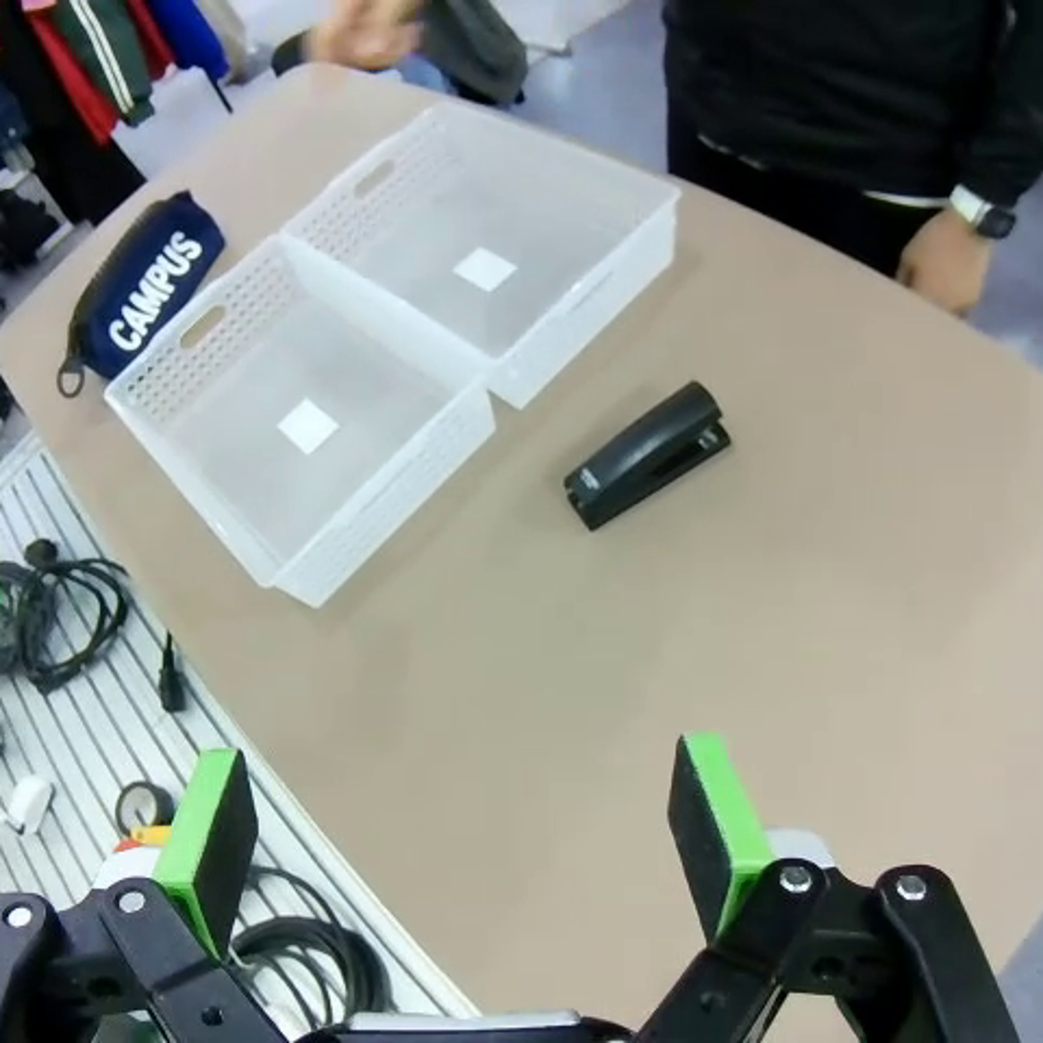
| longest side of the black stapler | 11.6 centimeters. |
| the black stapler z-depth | 49.3 centimeters. |
